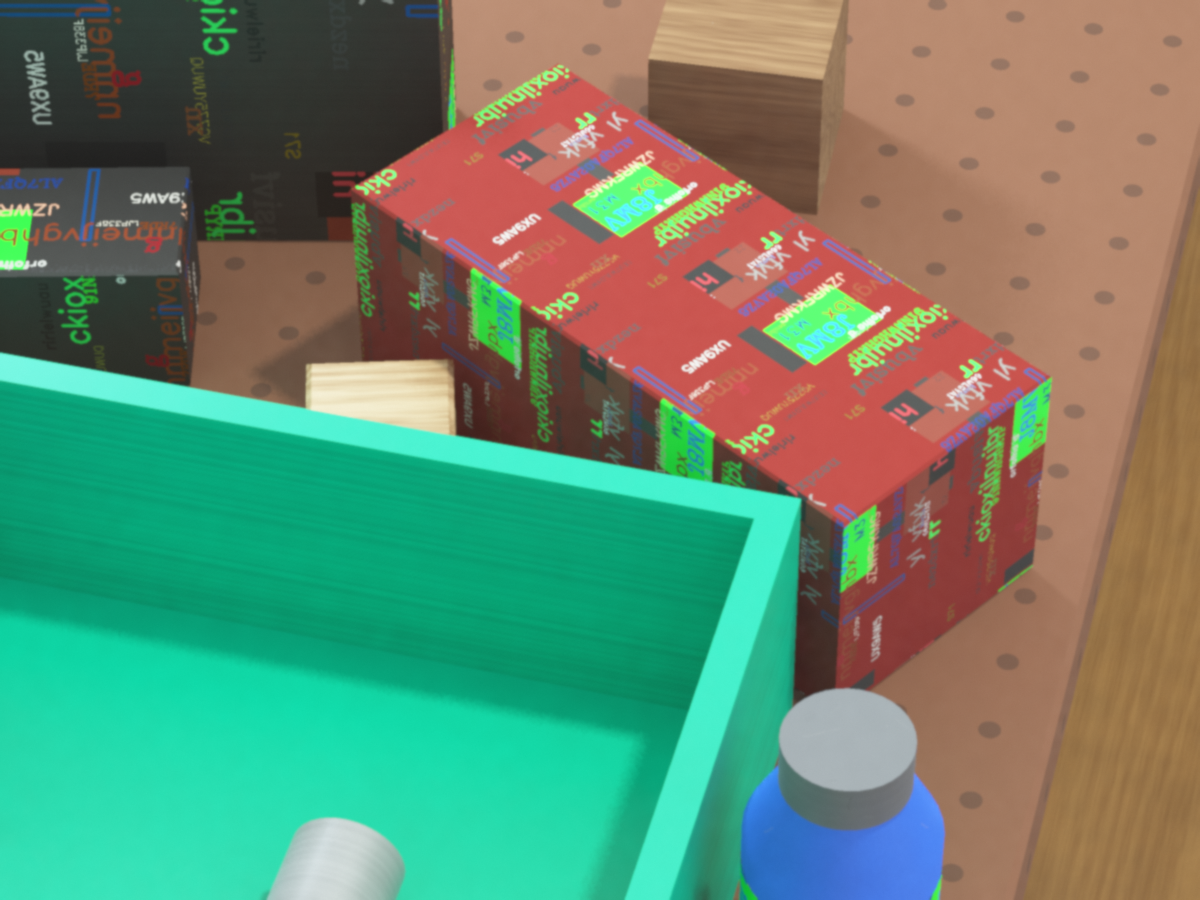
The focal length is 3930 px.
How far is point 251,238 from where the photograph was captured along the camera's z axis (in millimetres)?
1125

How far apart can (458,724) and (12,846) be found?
0.377ft

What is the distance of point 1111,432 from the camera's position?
3.499 ft

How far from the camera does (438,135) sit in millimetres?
1098

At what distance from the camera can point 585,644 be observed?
98.3 cm

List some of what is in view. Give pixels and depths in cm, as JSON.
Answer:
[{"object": "box", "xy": [710, 357], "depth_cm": 98.7}]

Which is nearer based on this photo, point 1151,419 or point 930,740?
point 930,740

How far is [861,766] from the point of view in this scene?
0.850 metres

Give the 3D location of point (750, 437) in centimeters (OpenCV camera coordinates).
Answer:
(3.7, -0.3, 96.6)

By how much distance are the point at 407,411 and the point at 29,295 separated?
11.5cm

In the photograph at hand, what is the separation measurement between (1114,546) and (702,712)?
3.344ft

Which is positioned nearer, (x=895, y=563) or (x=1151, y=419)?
(x=895, y=563)

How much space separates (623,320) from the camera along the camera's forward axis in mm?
997

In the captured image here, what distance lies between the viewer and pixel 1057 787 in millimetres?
1776

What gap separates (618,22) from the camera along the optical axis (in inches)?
47.19

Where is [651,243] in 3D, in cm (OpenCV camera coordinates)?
(1.3, -5.4, 101.9)

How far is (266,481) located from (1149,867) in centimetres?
85.3

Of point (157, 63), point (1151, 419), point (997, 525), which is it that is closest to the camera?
point (997, 525)
